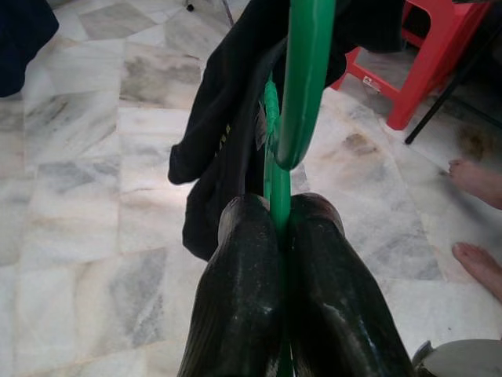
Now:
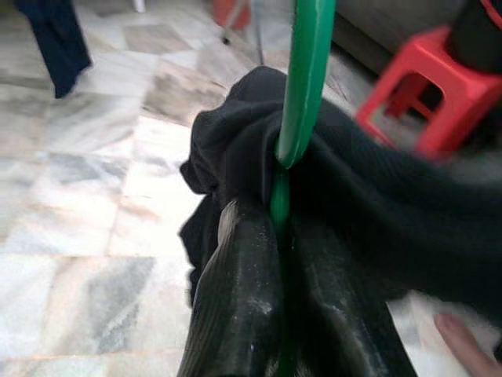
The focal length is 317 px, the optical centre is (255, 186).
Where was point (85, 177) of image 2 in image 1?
[80, 182]
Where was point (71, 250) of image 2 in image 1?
[84, 256]
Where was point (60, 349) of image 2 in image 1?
[97, 350]
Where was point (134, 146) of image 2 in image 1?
[121, 140]
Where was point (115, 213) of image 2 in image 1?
[118, 211]
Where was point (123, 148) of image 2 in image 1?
[110, 144]
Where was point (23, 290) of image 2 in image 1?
[48, 304]
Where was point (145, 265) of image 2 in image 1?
[159, 257]
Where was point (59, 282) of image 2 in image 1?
[80, 289]
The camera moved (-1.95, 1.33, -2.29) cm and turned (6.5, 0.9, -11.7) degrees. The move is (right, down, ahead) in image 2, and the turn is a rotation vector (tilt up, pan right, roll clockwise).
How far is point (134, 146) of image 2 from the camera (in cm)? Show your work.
In image 1: (121, 140)
Lens distortion: small
Corrected for the turn = (121, 140) rotated by (-6.5, -0.9, 11.7) degrees = (126, 149)
Disparity in x = 126 − 134 = -8 px, too small to triangulate
Estimated depth ≈ 110.5 cm
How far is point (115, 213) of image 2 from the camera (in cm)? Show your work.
In image 1: (118, 211)
Lens distortion: small
Corrected for the turn = (118, 211) rotated by (-6.5, -0.9, 11.7) degrees = (105, 218)
Disparity in x = 105 − 115 = -10 px
Pixels from centre = 105 − 255 = -150 px
Depth = (focal length × move right − pixels from centre × move ahead) / disparity = (317 × (-1.95) − (-150) × (-2.29)) / (-10) = (-618.15 − 343.5) / (-10) = -961.65 / (-10) = 96.2 cm
